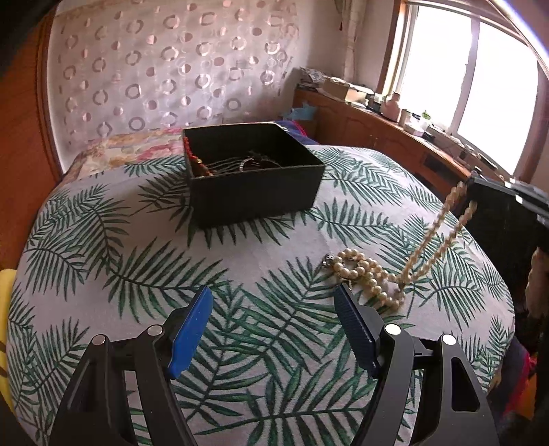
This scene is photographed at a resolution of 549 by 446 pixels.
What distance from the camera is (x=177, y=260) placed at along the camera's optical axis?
0.162 meters

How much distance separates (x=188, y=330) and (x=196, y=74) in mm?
2053

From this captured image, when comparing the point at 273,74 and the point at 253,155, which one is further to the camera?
the point at 273,74

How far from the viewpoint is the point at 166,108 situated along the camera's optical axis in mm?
1478

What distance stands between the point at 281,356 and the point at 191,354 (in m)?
0.070

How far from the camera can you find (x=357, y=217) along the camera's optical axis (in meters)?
0.238

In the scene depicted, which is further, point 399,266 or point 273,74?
point 273,74

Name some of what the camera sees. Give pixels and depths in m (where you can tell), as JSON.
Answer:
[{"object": "leaf-print cloth", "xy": [172, 261], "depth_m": 0.161}, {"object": "black open box", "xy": [254, 174], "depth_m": 0.168}, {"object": "pearl necklace", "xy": [364, 271]}]

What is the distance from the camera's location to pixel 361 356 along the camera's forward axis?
70mm

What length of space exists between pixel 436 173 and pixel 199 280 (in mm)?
1355

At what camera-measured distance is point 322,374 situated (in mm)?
115

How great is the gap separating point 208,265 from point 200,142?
164mm

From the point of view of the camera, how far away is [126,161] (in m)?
0.795

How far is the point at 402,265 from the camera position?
0.634 feet

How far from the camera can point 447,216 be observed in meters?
0.289

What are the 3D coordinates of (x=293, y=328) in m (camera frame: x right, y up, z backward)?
(0.013, -0.067, -0.138)

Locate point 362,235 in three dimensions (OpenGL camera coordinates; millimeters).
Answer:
(96, -2, -216)
